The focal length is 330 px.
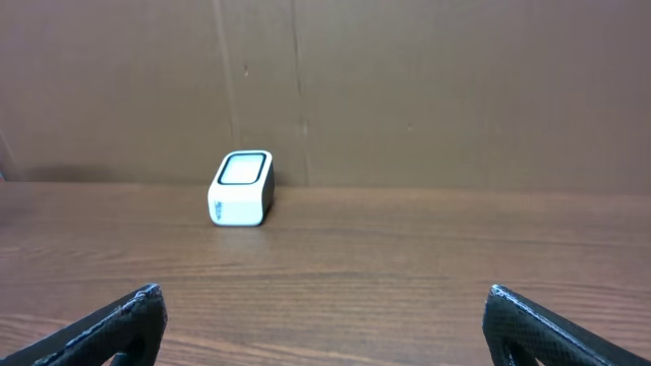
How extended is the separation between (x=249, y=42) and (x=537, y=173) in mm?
555

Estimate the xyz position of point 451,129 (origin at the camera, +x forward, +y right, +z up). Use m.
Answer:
(0.570, 0.223, 0.090)

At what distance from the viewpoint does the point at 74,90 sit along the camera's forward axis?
0.71m

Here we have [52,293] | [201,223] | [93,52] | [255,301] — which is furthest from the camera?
[93,52]

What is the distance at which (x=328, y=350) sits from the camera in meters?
0.31

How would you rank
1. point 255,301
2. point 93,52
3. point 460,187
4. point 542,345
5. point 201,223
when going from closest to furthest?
point 542,345 → point 255,301 → point 201,223 → point 460,187 → point 93,52

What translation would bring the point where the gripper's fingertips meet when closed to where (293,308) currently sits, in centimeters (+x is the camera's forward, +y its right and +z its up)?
(26.4, -3.1, -10.4)

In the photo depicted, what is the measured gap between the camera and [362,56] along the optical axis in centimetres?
55.6

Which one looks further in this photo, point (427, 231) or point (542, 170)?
point (542, 170)

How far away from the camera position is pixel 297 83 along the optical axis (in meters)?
0.60

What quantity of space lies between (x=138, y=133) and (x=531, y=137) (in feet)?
2.52

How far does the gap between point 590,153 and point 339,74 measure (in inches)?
17.16

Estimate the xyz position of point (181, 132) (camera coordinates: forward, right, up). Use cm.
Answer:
(68.8, -29.4, 10.2)

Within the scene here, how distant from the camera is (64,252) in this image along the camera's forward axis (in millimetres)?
495

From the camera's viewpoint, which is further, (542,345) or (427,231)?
(427,231)

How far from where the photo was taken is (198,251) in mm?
475

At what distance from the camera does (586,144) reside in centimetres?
53.3

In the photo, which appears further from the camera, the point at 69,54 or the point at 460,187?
the point at 69,54

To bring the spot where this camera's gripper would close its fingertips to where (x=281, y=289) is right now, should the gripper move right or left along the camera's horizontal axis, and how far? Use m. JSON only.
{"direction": "left", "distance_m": 0.048}

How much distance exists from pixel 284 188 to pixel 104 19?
1.569ft

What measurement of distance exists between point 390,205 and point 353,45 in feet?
0.91

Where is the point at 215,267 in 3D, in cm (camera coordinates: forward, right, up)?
(43.6, -14.2, -11.5)

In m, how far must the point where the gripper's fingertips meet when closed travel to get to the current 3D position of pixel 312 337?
0.26

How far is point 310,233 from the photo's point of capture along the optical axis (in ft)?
1.64

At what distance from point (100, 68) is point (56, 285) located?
461 mm

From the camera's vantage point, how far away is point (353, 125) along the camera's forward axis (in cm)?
60.3

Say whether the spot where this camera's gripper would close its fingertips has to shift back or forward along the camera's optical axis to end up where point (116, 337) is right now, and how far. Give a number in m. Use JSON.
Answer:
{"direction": "back", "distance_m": 0.021}
